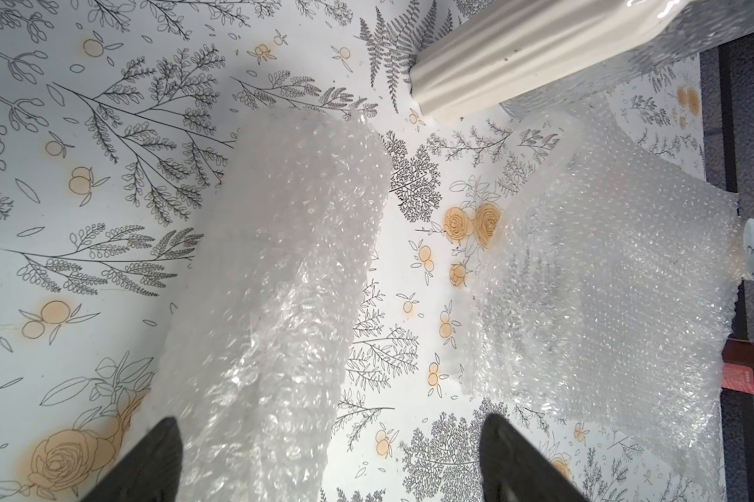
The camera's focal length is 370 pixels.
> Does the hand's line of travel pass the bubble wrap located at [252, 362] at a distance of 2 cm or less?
no
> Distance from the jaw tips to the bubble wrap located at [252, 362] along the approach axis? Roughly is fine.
Roughly 2 in ahead of the tips.
